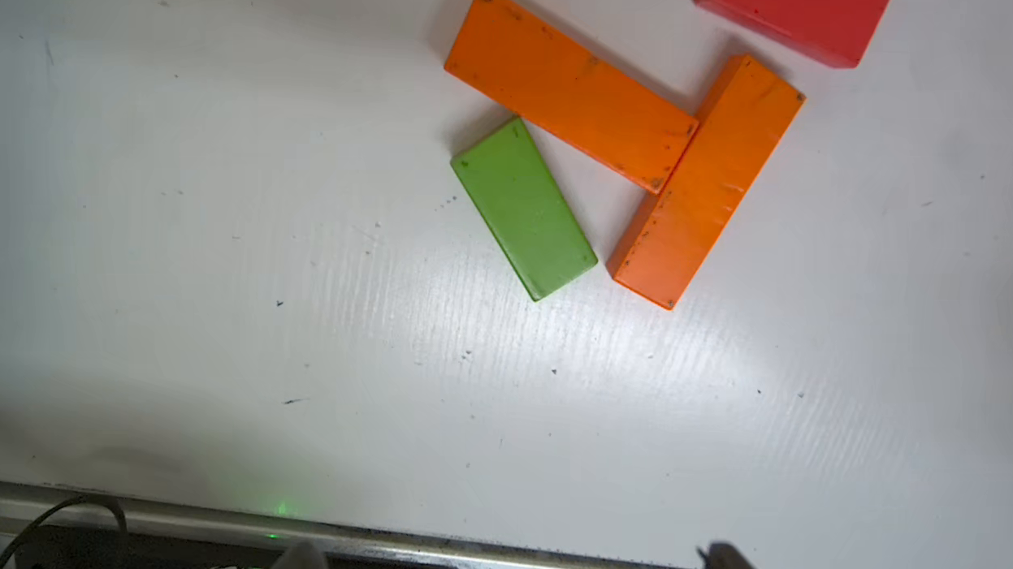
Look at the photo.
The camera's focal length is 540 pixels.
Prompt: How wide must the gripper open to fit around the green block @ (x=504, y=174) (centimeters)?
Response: Just about 2.9 centimeters.

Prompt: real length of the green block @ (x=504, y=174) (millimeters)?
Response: About 59 millimeters.

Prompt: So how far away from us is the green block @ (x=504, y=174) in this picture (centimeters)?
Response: That's 19.6 centimeters.

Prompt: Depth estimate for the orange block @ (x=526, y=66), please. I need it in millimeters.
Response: Estimated at 186 millimeters.

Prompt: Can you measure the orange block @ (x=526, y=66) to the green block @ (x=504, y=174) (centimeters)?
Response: roughly 3.5 centimeters

